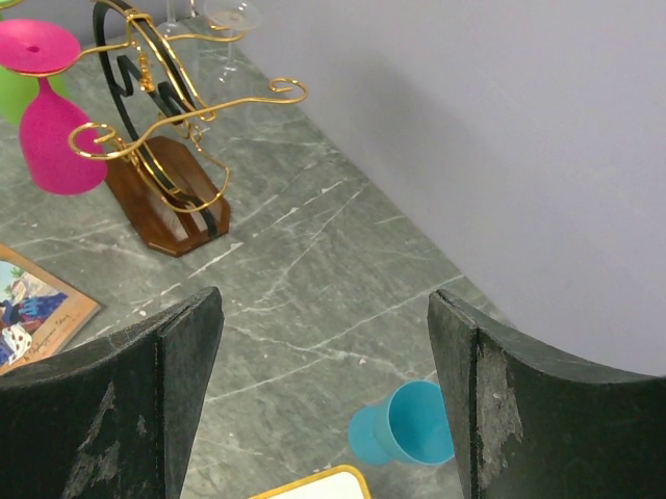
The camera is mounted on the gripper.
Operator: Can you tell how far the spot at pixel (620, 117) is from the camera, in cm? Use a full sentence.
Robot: From where the picture was taken, the spot at pixel (620, 117) is about 43.1 cm away.
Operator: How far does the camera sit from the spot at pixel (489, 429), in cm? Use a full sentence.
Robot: The camera depth at the spot at pixel (489, 429) is 9.2 cm.
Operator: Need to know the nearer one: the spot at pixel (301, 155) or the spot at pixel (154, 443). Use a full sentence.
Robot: Comparing the spot at pixel (301, 155) and the spot at pixel (154, 443), the smaller distance from the camera belongs to the spot at pixel (154, 443).
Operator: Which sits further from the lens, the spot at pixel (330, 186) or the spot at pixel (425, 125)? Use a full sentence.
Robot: Checking the spot at pixel (425, 125) against the spot at pixel (330, 186), the farther from the camera turns out to be the spot at pixel (330, 186).
